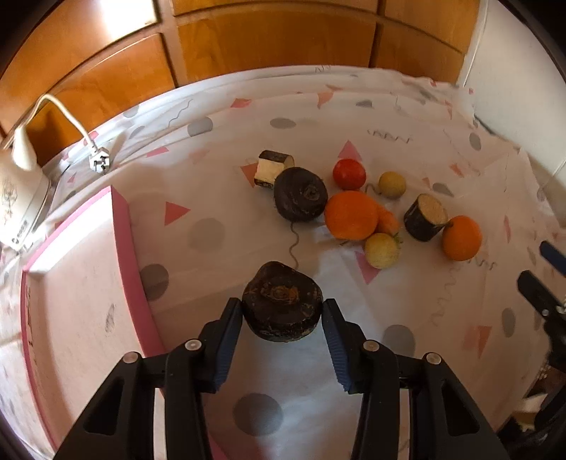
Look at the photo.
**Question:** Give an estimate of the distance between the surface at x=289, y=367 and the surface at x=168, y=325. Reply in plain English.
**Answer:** A string stretched from the surface at x=289, y=367 to the surface at x=168, y=325 would measure 0.085 m.

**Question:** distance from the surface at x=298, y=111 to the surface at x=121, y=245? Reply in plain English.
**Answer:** As the crow flies, the surface at x=298, y=111 to the surface at x=121, y=245 is 0.241 m.

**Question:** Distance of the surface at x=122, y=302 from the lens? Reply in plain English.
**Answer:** The z-distance from the camera to the surface at x=122, y=302 is 0.131 m.

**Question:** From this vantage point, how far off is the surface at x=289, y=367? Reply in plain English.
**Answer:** Measured from the camera, the surface at x=289, y=367 is 0.118 m away.

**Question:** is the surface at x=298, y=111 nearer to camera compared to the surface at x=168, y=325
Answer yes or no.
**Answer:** no

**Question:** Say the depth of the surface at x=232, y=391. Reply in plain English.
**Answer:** Measured from the camera, the surface at x=232, y=391 is 0.110 m away.

